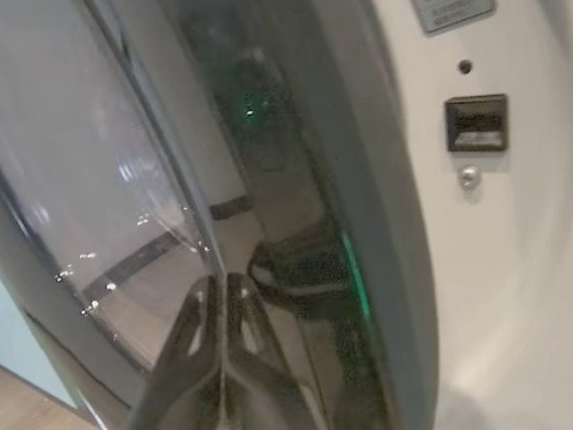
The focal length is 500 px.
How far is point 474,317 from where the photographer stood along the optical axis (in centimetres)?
21.5

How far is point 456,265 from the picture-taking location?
0.680 feet

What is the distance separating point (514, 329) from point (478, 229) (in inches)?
1.91

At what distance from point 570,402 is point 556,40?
0.153 meters

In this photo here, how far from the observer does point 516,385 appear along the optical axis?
0.226 m

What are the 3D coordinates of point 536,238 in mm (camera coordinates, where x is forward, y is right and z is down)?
(185, 88, 9)

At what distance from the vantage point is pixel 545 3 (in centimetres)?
14.6

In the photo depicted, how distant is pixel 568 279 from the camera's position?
0.189 metres

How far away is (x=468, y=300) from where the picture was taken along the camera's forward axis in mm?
212

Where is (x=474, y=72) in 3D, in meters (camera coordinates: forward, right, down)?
(0.164, 0.059, -0.045)

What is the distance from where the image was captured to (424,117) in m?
0.181

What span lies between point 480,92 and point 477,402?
150 mm

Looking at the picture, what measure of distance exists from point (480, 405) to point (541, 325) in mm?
59

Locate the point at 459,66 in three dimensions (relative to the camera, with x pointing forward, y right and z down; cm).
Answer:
(16.6, 5.5, -4.8)

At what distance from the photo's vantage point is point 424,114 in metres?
0.181

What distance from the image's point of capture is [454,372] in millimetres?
237
